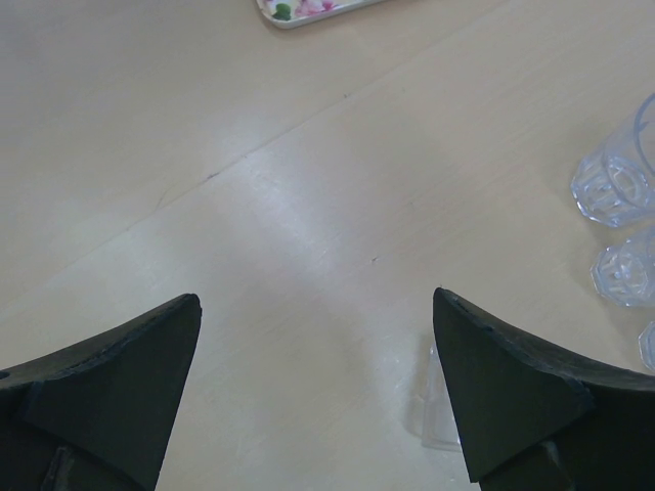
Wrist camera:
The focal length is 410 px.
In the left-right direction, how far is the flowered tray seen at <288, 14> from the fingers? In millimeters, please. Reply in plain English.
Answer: I need to move sideways to line up with the flowered tray seen at <288, 14>, and the move is 32 millimeters left.
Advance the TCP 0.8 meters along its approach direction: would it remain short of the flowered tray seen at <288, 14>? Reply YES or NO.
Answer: NO.
